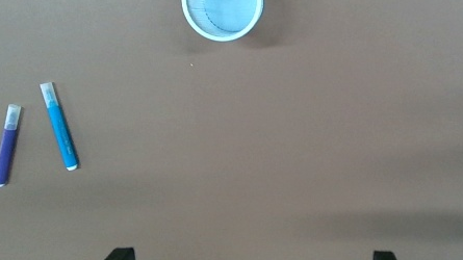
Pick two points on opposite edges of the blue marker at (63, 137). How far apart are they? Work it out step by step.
Physical size ~ 13.0 cm
Edges: (46, 83), (73, 169)
Size in the image = sqrt((73 - 46)**2 + (169 - 83)**2) = 90 px
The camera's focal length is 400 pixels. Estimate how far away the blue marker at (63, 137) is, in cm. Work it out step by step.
Depth = focal length * physical size / size in the image = 400 * 13.0 / 90 = 57.8 cm
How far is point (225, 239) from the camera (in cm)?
62.5
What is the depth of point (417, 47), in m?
0.551
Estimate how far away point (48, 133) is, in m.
0.591
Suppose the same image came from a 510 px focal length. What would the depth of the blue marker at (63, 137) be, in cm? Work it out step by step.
Depth = focal length * physical size / size in the image = 510 * 13.0 / 90 = 73.7 cm
